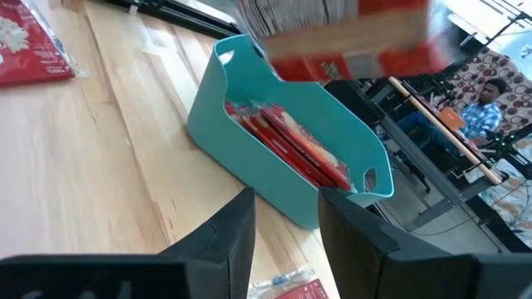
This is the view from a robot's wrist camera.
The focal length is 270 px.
Q: how far r the fingers from the red popcorn bag seen at [333, 167]
Use cm.
A: about 27.4 centimetres
